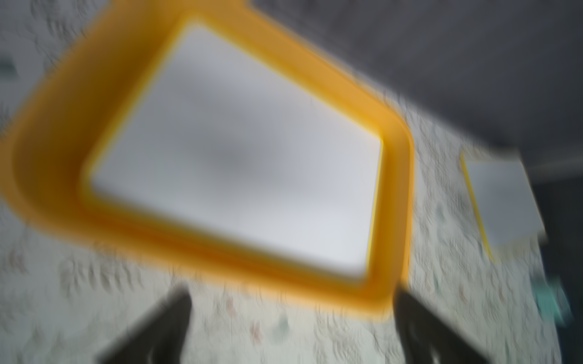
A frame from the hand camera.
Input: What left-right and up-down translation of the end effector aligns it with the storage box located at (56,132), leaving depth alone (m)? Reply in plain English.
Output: Depth aside, aligning with the storage box located at (56,132) needs a move of 0.169m to the left and 0.051m up.
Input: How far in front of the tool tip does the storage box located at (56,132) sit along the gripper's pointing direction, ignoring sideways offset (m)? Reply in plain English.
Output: Along the tool axis, the storage box located at (56,132) sits beyond the tool tip by 0.084m.
